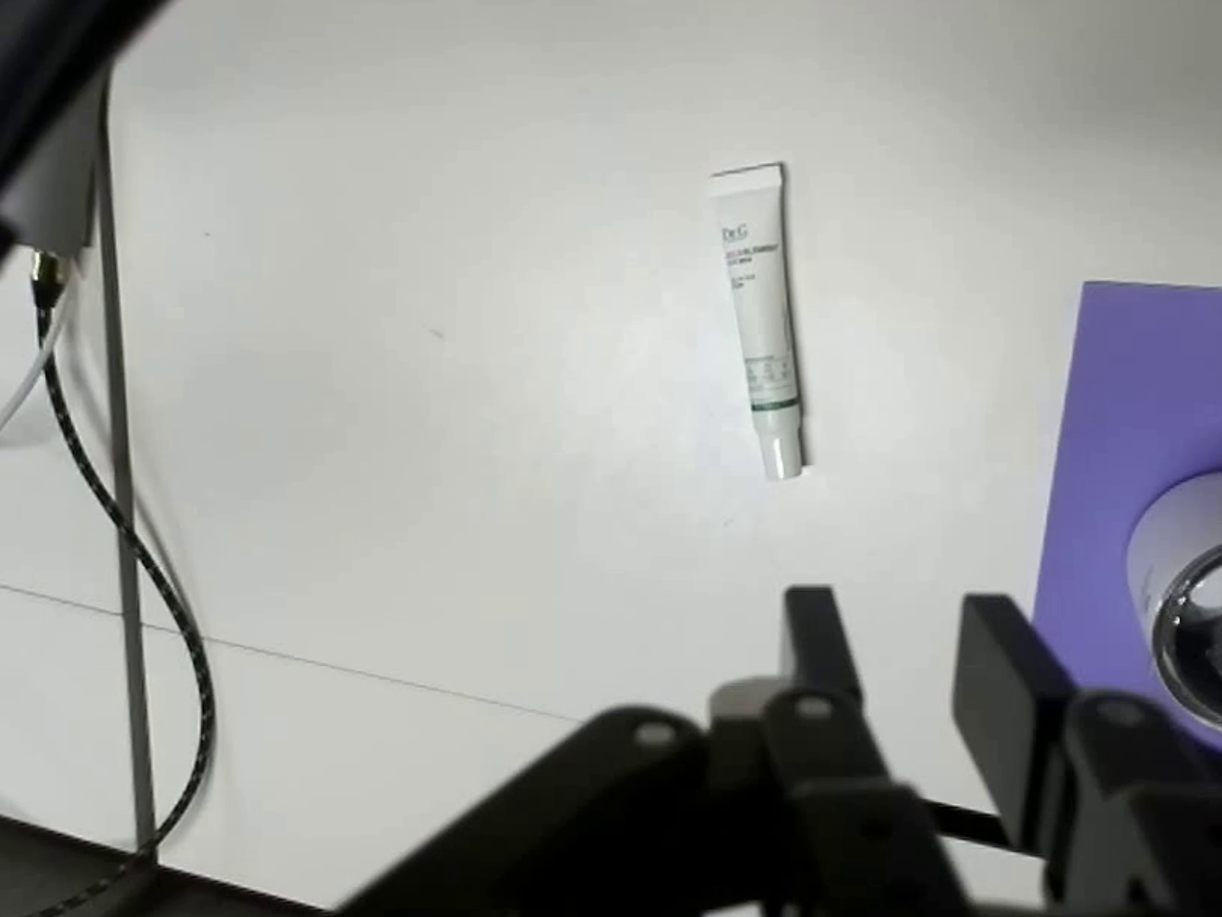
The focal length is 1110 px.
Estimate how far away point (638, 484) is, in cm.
56.9
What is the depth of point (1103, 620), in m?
0.53
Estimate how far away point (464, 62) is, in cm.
52.5
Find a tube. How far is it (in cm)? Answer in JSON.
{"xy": [748, 192], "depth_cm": 50.6}
